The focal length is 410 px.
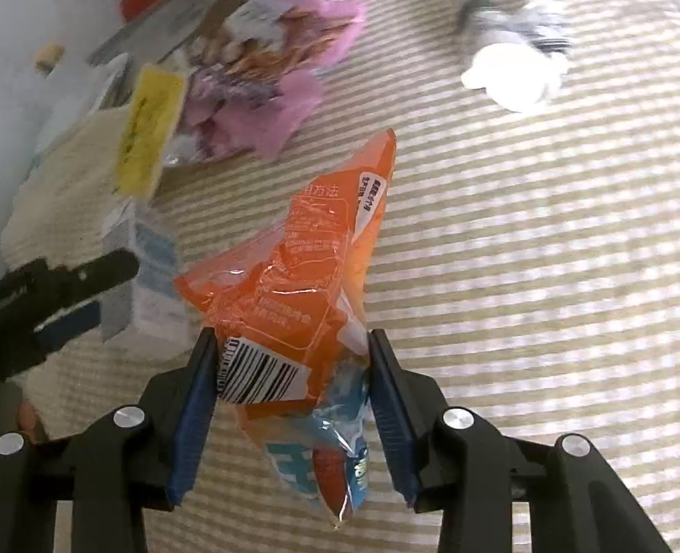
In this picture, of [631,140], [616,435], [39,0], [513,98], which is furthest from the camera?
[39,0]

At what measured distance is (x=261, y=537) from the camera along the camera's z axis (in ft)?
0.636

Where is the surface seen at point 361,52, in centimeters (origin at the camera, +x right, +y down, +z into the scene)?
(2.0, -16.6, 27.5)

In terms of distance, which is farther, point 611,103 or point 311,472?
point 611,103

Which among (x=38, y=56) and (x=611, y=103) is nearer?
(x=611, y=103)

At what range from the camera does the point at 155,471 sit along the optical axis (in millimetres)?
65

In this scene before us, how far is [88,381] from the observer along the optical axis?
0.304 metres

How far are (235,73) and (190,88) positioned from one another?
0.060 metres

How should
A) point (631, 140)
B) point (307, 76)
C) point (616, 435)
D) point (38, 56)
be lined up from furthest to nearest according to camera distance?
point (38, 56)
point (307, 76)
point (631, 140)
point (616, 435)

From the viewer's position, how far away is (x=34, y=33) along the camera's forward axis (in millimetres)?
562

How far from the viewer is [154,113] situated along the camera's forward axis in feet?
0.916

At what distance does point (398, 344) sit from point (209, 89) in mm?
202

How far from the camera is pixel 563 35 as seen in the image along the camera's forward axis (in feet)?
0.586

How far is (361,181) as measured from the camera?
139 mm

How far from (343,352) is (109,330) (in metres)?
0.186

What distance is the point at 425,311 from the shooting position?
199mm

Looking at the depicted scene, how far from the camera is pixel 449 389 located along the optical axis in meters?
0.182

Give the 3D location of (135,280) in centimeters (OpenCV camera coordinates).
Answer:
(-12.7, 0.4, 23.6)

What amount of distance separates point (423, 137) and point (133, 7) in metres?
1.020

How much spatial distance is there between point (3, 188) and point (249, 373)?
69.8cm

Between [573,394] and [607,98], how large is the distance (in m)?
0.158

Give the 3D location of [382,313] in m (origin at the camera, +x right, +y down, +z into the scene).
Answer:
(0.022, 0.019, 0.209)

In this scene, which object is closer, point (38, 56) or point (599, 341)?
point (599, 341)
